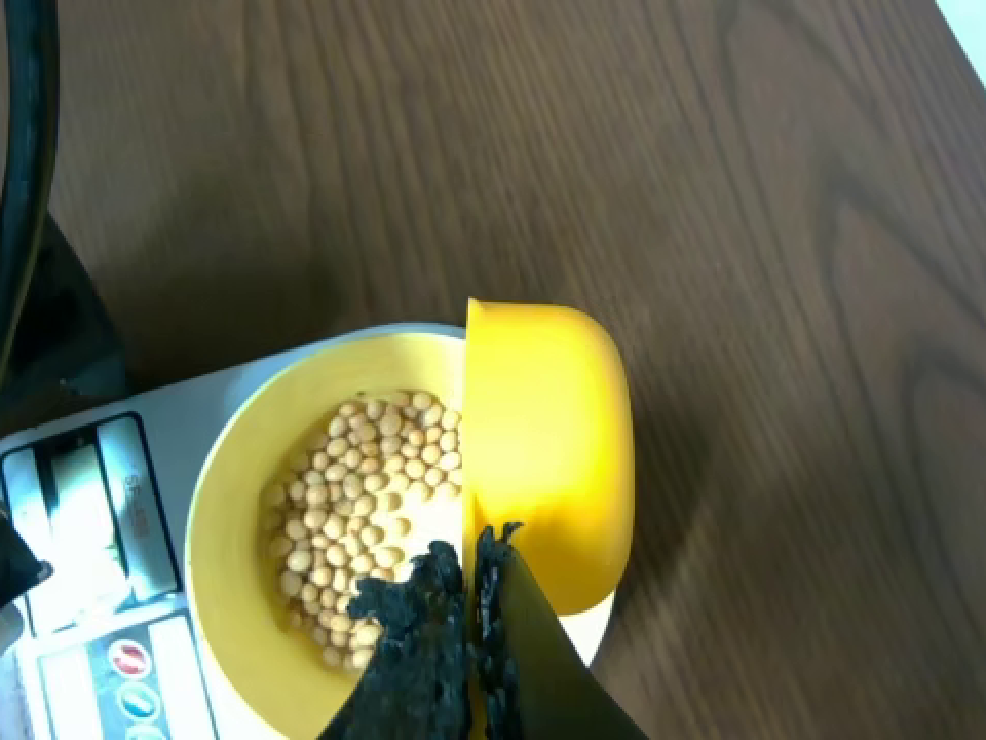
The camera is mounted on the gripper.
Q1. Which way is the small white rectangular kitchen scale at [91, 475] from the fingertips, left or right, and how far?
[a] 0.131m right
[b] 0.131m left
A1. b

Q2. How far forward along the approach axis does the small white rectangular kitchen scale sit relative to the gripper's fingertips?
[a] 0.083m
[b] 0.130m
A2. b

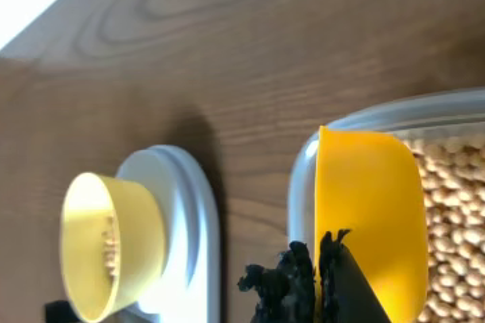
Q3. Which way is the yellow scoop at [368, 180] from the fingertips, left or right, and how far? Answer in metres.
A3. 0.017m right

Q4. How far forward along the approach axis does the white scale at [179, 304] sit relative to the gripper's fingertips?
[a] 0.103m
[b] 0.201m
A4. b

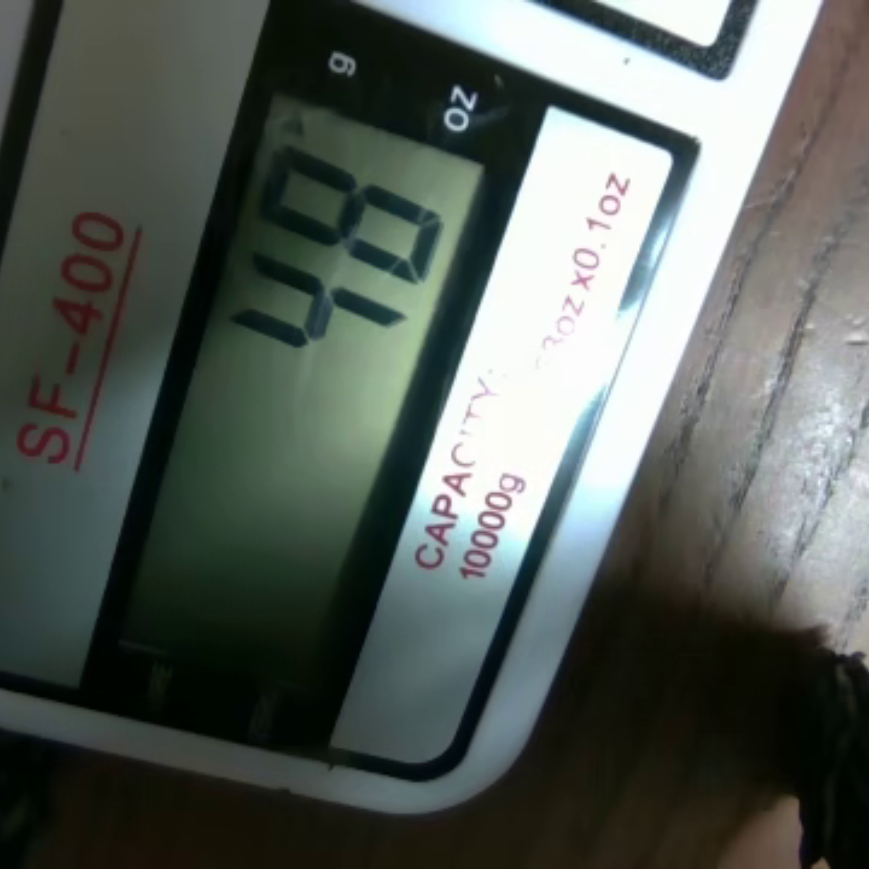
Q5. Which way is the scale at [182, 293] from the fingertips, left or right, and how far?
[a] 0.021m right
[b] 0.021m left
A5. b

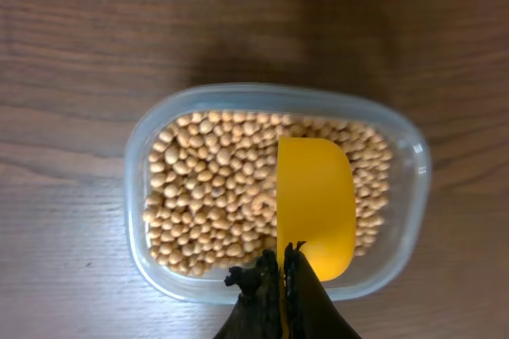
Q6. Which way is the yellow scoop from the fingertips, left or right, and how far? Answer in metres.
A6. 0.019m right

